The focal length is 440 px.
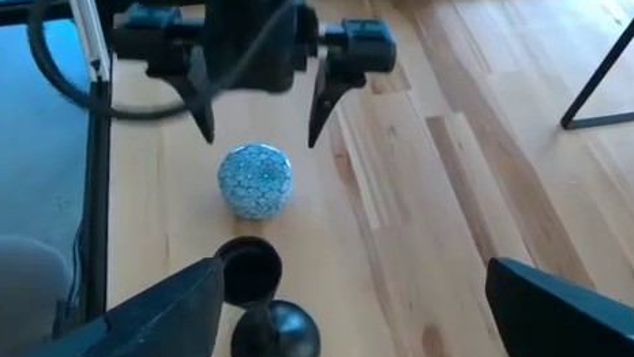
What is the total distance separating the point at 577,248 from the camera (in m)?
0.39

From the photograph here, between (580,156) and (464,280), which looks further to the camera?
(580,156)

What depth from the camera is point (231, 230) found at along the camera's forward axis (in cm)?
38.8

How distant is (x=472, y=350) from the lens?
0.34 meters

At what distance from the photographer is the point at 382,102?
18.54 inches

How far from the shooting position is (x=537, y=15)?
55.4 cm

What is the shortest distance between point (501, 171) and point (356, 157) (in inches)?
5.58

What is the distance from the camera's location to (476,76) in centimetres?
49.5

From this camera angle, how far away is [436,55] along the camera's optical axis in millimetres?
512

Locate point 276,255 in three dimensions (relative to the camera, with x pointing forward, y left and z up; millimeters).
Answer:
(197, 18, -35)

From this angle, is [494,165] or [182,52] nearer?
[182,52]

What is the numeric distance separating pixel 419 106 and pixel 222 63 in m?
0.27

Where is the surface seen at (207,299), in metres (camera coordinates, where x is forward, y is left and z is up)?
(0.093, 0.023, -0.026)

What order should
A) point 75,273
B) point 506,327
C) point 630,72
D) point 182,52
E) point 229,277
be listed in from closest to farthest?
1. point 506,327
2. point 229,277
3. point 182,52
4. point 75,273
5. point 630,72

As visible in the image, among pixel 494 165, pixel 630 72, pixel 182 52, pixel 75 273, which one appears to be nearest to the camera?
pixel 182 52

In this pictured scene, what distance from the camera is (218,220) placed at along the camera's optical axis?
39.3 centimetres

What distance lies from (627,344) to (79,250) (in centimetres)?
39.5

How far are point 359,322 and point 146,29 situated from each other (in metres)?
0.26

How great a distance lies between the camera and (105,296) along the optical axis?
0.35 meters

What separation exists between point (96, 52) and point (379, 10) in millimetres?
328

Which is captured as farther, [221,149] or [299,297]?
[221,149]

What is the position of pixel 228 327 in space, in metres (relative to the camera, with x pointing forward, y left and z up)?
(0.342, 0.069, -0.117)

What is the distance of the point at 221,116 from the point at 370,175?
0.537ft
